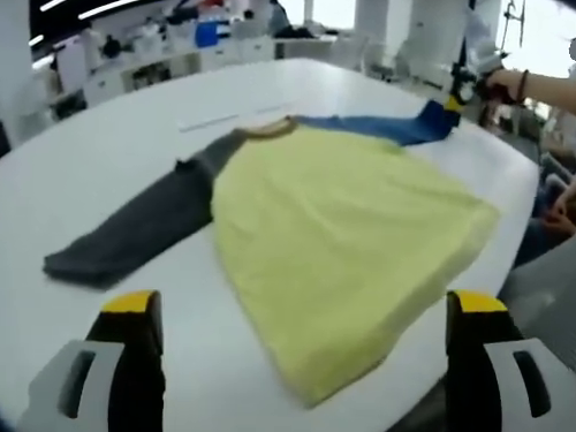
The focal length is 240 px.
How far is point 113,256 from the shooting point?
23.1 cm

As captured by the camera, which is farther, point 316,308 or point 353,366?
point 316,308

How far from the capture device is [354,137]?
1.366 feet

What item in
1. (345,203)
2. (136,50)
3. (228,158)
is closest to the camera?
(345,203)

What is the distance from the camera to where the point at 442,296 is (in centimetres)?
20.2

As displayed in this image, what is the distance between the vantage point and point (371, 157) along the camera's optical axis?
37.3 cm

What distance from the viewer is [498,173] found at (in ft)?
1.164

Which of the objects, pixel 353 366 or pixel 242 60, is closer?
pixel 353 366

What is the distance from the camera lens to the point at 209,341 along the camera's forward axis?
0.596 feet

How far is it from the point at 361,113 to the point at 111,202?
1.785ft

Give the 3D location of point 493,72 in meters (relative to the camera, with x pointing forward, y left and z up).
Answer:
(0.271, -0.381, 0.257)

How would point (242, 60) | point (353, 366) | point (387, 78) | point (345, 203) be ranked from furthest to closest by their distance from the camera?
point (387, 78), point (242, 60), point (345, 203), point (353, 366)

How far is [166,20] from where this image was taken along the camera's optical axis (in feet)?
12.798

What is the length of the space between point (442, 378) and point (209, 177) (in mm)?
363

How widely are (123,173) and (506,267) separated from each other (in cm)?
59.5

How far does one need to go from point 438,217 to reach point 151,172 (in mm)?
435

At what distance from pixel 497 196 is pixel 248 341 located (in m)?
0.429

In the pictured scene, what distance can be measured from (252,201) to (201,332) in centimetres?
16.6

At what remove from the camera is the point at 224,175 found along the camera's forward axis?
335mm

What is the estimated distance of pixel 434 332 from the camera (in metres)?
0.177

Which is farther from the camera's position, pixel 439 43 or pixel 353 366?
pixel 439 43

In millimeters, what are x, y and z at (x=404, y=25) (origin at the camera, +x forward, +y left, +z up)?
(2962, -2035, 3301)

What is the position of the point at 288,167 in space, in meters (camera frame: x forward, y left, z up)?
(0.351, -0.001, 0.070)
